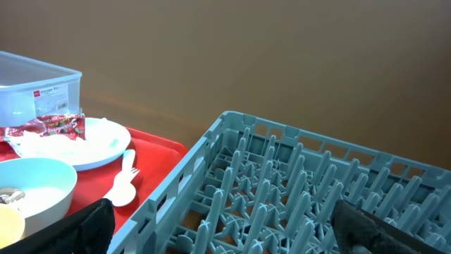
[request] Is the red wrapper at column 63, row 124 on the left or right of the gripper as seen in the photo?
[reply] Left.
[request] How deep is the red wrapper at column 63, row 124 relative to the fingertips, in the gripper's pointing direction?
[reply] 300mm.
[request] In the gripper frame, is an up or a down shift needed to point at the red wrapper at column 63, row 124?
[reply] Down.
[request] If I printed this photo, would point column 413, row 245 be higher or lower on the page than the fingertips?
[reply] Lower.
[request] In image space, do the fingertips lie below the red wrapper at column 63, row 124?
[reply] Yes.
